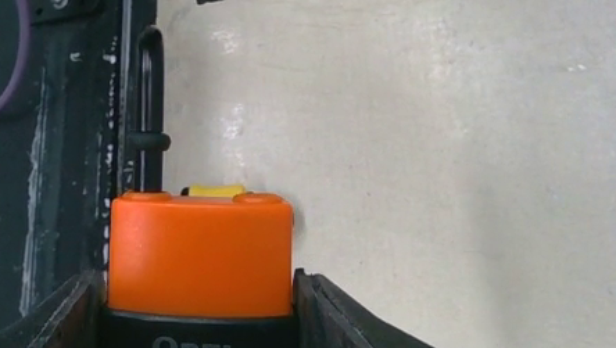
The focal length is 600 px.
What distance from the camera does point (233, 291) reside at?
0.438ft

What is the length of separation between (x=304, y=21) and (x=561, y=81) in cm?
15.8

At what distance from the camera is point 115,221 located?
13.2cm

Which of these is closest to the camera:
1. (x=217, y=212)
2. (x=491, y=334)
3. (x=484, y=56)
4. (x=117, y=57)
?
(x=217, y=212)

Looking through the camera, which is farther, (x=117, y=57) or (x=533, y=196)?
(x=117, y=57)

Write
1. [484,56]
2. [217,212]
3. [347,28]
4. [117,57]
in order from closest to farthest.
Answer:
[217,212]
[484,56]
[347,28]
[117,57]

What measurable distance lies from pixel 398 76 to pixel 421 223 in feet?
0.300

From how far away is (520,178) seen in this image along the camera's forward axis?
0.352 metres

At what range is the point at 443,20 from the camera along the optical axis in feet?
1.258

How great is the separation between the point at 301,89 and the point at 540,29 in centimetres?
14.2

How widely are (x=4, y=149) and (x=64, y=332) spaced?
0.379 meters

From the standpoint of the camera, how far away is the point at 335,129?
384mm

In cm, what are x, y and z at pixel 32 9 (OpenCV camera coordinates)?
(-22.2, -13.4, 45.5)

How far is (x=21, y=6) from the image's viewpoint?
45.7 cm

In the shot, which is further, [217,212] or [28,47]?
[28,47]

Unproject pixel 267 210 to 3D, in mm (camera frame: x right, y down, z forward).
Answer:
(-10, 8, 136)

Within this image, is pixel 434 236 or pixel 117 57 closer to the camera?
pixel 434 236

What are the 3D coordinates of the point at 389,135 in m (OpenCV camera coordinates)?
(0.047, -0.024, 0.375)

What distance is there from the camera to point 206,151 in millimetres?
403

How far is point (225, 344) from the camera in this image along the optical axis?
13.1 centimetres

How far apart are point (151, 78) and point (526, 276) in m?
0.256

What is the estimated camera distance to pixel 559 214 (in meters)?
0.344

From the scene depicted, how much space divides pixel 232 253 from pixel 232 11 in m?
0.320
